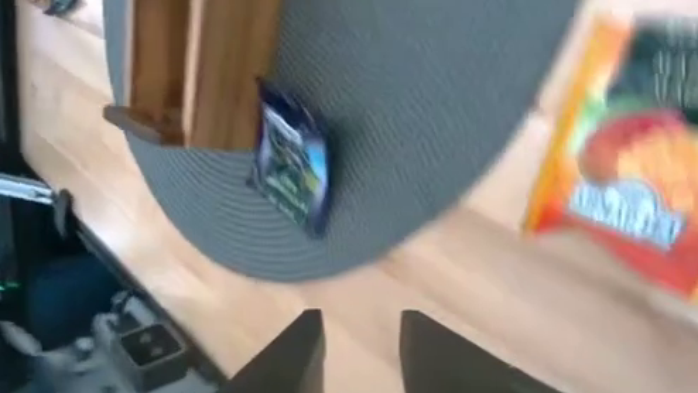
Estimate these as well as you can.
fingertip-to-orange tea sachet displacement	10 cm to the right / 3 cm up / 5 cm forward
